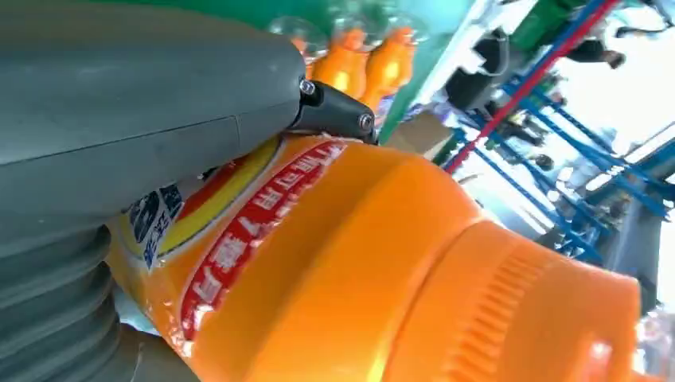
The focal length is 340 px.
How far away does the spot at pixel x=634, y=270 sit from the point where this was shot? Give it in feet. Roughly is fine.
10 feet.
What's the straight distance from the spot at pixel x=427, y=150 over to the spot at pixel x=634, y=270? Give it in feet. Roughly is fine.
10 feet.
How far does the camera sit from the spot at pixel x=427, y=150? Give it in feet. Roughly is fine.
3 feet.
